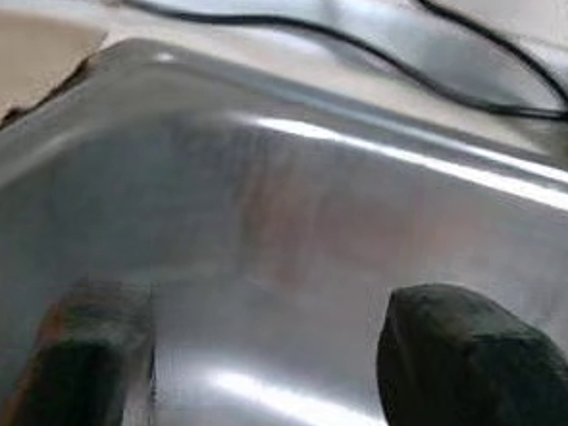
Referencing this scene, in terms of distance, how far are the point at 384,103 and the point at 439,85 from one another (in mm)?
41

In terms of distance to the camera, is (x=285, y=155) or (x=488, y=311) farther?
(x=285, y=155)

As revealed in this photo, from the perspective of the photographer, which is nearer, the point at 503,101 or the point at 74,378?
the point at 74,378

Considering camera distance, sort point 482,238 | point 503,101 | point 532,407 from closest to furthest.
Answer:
point 532,407 < point 482,238 < point 503,101

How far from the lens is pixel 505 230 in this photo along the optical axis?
1.240 ft

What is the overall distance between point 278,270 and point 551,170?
0.142m

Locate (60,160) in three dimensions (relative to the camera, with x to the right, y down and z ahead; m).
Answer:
(-0.094, -0.022, 0.319)

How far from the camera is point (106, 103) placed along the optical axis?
0.354 metres

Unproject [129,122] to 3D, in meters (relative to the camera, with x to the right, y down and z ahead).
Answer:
(-0.071, -0.041, 0.353)

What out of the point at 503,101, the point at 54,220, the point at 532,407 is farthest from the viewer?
the point at 503,101

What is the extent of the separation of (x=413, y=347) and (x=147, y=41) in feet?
1.161

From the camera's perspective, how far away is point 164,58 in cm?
40.3

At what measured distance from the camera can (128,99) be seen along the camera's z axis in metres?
0.363

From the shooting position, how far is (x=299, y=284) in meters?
0.412

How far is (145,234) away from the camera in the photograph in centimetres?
37.8

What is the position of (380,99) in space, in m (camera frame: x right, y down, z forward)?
(0.050, -0.060, 0.424)

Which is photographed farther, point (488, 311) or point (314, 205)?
point (314, 205)

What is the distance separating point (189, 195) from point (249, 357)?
0.341 feet

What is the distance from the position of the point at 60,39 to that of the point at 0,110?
8.1cm

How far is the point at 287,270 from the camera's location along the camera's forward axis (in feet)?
1.346

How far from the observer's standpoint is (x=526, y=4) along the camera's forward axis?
44.4 centimetres

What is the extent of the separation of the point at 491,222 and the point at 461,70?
0.365 ft

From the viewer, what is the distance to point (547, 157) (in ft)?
1.291
